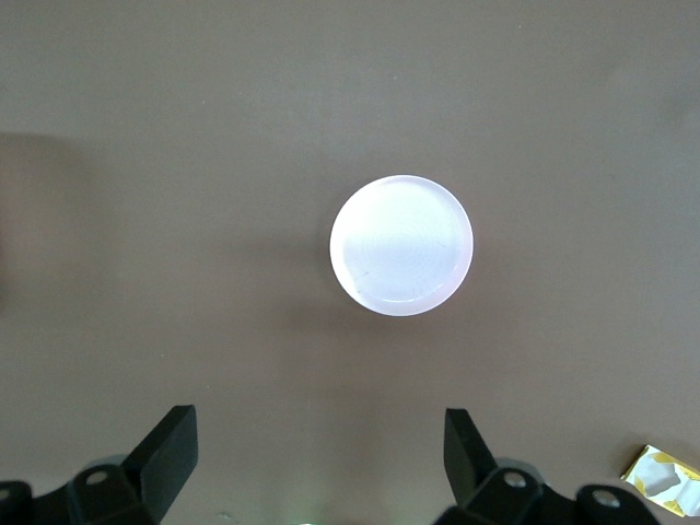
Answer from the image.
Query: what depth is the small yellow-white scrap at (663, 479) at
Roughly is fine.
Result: Approx. 618 mm
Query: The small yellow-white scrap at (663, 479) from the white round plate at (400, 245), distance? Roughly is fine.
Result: Approx. 525 mm
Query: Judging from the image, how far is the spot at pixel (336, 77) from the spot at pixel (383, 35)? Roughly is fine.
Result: Approx. 74 mm
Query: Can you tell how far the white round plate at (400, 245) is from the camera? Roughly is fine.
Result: Approx. 558 mm
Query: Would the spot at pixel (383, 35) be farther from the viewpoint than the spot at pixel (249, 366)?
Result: No
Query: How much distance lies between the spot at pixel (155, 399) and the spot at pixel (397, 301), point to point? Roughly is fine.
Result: Approx. 380 mm
